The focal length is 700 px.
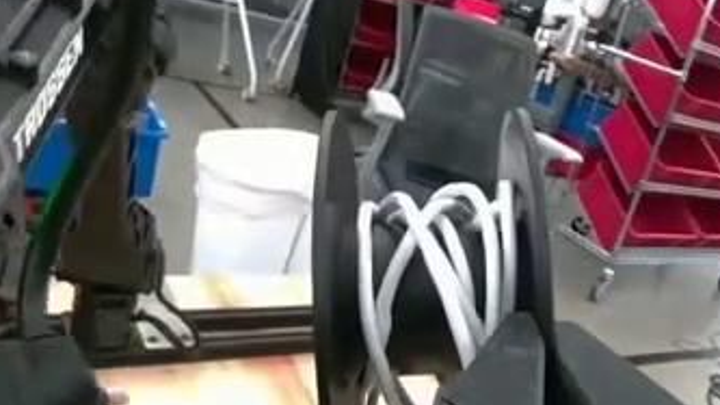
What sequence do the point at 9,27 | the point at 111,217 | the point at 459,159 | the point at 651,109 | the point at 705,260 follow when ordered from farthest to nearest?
the point at 705,260 > the point at 651,109 > the point at 459,159 > the point at 111,217 > the point at 9,27

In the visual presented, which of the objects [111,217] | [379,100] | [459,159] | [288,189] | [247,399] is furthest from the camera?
[459,159]

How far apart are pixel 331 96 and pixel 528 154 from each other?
15.159 feet

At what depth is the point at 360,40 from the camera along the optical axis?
468.9 centimetres

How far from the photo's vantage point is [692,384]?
2617 mm

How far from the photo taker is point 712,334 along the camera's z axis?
122.68 inches

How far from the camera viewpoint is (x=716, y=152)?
337.0 centimetres

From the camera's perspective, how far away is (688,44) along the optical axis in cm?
283.8

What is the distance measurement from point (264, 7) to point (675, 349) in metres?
3.71

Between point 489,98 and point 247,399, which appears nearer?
point 247,399

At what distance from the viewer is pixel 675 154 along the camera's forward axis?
3158 millimetres

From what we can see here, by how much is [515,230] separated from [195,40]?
17.429 feet

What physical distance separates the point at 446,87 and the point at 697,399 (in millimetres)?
1533

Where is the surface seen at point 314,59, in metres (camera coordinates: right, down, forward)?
(-0.277, -0.937, 4.771)

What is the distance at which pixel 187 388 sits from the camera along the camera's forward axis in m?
0.71

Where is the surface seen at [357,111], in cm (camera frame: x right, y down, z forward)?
(0.4, -60.7, 480.9)

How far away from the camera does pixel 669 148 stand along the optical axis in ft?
10.31

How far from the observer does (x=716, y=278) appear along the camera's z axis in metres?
3.89

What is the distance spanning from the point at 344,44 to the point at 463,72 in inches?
85.41

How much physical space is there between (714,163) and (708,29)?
759mm

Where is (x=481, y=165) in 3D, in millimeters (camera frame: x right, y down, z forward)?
(449, -135, 2553)

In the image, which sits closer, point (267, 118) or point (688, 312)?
point (688, 312)

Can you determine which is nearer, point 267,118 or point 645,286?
point 645,286
